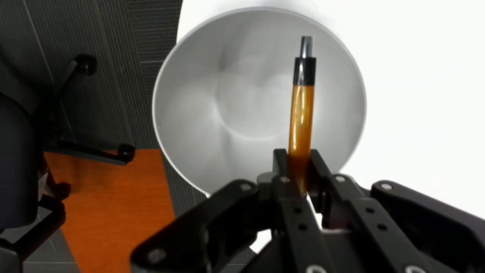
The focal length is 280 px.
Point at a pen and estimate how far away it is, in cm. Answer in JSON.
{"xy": [302, 109], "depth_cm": 14.5}
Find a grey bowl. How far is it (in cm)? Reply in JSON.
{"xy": [190, 113], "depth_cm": 26.0}
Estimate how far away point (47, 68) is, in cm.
104.3
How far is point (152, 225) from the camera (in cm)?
134.5
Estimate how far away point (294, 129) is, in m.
0.150
